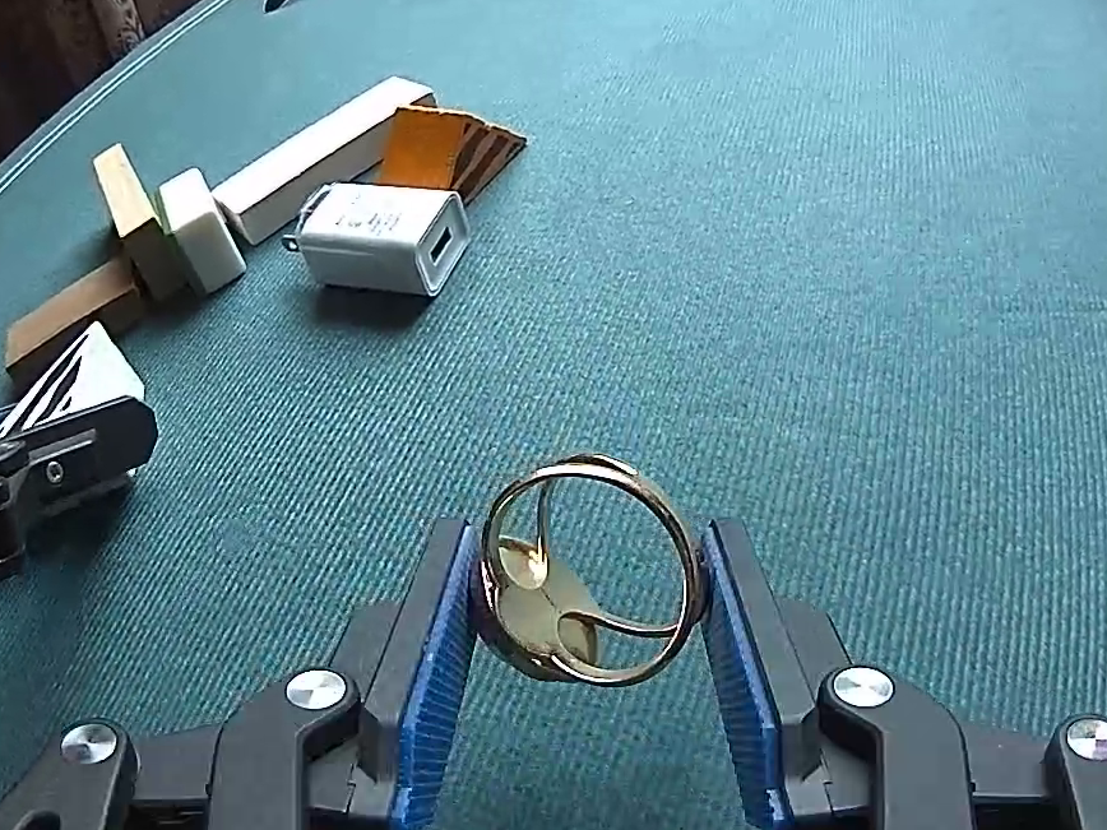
- What size is the white charger located at column 402, row 240 along its longest edge?
- 53 mm
- At what distance from the camera does the white charger located at column 402, row 240 appear?
- 213 mm
